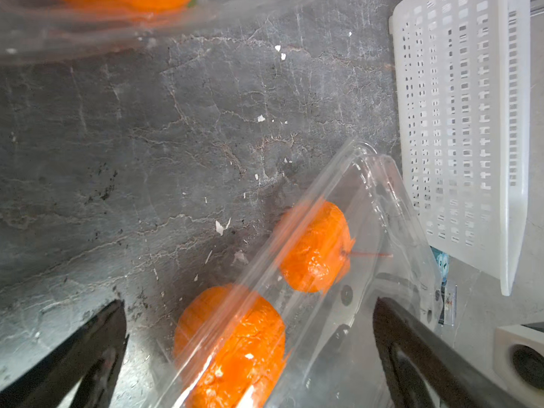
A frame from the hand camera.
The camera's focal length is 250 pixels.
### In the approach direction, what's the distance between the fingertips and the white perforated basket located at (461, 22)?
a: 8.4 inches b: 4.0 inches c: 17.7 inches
a

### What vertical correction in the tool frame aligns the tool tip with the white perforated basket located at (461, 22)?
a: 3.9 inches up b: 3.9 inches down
a

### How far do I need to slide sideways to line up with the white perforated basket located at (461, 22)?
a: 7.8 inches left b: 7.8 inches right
b

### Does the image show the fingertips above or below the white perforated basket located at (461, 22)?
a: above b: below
b

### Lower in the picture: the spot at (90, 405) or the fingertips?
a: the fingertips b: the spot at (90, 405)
b

